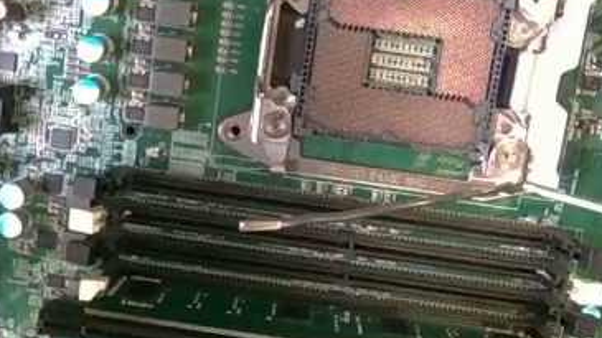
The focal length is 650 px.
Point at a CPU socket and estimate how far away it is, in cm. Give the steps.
Location: (373, 58)
Opposite edges: (261, 39), (557, 77)
Span in the image = √((557 − 261)² + (77 − 39)²) = 298 px
Actual span ≈ 8.6 cm
Depth = focal length × actual span ÷ span in the image = 650 × 8.6 ÷ 298 = 18.8 cm
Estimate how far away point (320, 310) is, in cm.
19.9
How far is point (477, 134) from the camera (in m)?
0.196
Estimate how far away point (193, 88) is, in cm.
20.1
